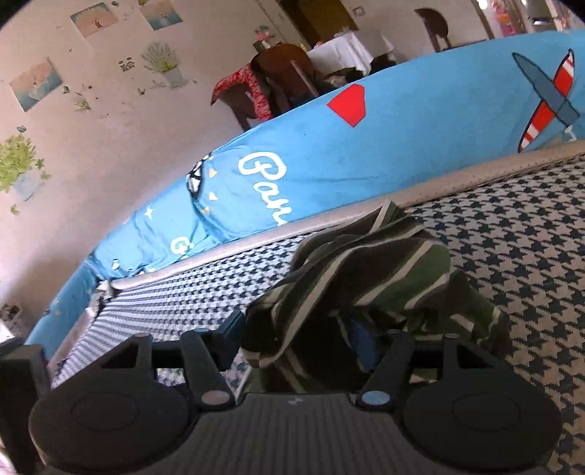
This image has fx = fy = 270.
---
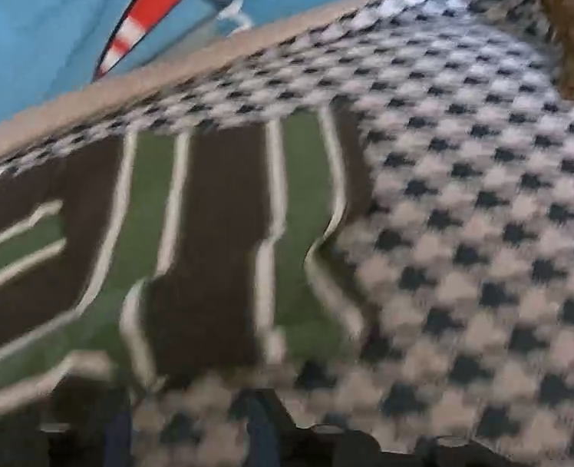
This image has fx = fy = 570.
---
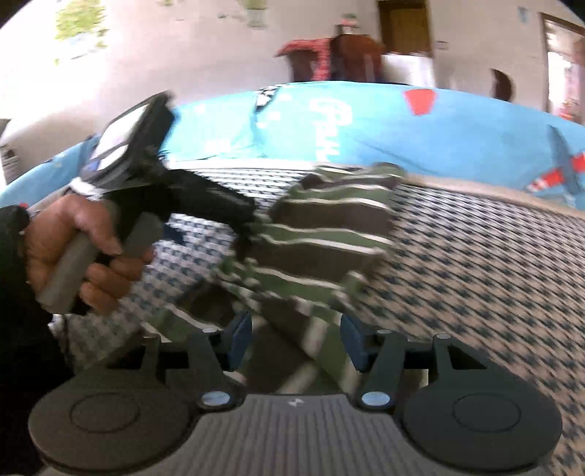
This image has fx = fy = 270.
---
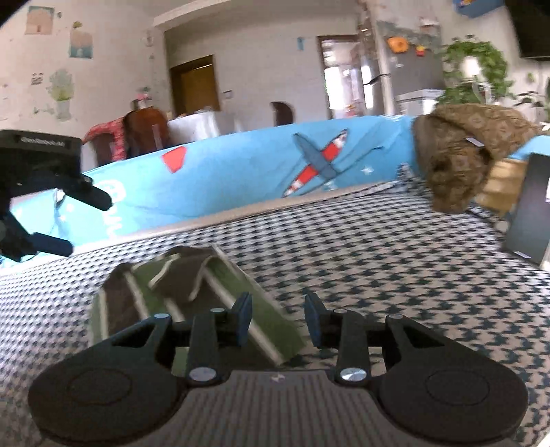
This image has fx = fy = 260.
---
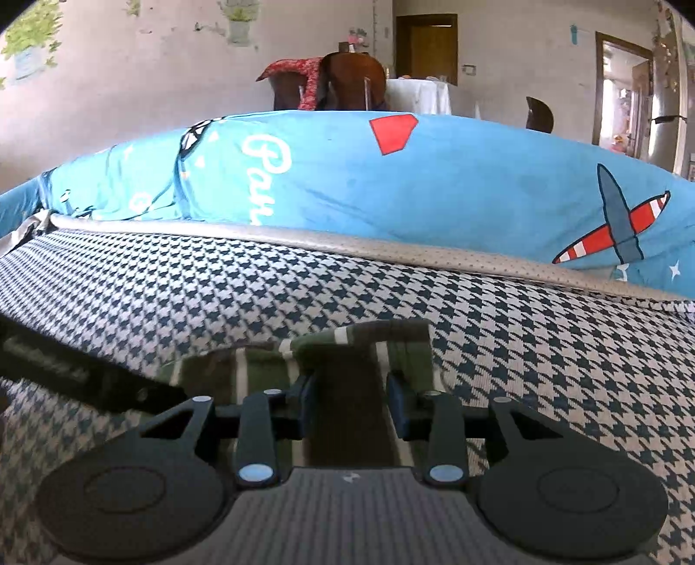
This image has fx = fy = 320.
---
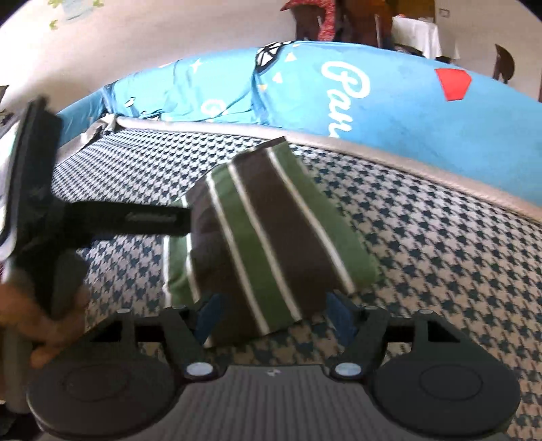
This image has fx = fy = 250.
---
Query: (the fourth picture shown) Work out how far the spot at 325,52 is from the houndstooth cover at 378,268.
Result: Estimated: 4.50 m.
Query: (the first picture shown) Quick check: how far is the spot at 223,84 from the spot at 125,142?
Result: Somewhere around 0.69 m.
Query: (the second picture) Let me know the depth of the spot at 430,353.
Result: It's about 0.19 m away.
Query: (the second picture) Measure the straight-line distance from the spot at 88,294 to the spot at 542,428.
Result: ~0.18 m
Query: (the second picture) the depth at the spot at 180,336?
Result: The depth is 0.20 m.
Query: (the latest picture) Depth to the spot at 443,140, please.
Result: Somewhere near 0.29 m.
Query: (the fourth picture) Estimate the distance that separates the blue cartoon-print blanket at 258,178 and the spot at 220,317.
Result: About 0.46 m, straight-line.
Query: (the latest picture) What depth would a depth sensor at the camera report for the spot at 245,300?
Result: Somewhere near 0.21 m.
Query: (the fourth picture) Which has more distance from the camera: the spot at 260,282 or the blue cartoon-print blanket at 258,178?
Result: The blue cartoon-print blanket at 258,178, it's more distant.
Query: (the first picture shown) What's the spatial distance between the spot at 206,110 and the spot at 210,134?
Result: About 0.20 m, straight-line.
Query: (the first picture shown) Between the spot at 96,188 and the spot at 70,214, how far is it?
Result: It comes to 0.22 m.
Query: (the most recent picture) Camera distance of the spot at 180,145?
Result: Depth: 0.48 m.
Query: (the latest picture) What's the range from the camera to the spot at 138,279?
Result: 0.26 m or so.
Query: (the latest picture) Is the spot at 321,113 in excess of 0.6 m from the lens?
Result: No.
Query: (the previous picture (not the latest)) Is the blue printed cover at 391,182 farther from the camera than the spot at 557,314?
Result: Yes.
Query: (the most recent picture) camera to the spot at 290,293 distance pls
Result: 0.20 m or so.
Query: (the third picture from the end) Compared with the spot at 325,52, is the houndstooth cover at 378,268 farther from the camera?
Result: No.
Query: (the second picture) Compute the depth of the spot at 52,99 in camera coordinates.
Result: Approximately 0.37 m.
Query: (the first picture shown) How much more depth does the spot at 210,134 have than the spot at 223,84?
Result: Close to 0.36 m.
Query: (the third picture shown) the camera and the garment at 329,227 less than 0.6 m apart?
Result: Yes.
